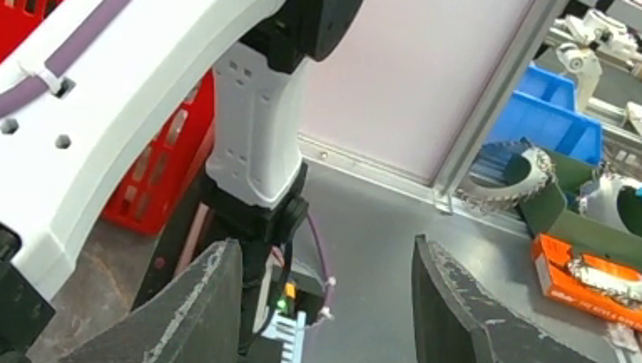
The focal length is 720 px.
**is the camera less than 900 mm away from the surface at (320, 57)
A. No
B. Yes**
B

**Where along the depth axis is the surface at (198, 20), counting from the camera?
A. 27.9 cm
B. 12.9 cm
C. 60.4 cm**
A

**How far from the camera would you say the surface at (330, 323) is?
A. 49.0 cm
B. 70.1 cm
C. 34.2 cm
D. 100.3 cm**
B

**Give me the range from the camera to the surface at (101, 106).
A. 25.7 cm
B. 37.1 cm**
A

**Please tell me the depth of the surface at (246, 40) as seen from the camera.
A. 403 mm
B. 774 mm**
A

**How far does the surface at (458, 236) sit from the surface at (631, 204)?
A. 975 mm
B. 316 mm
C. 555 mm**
B

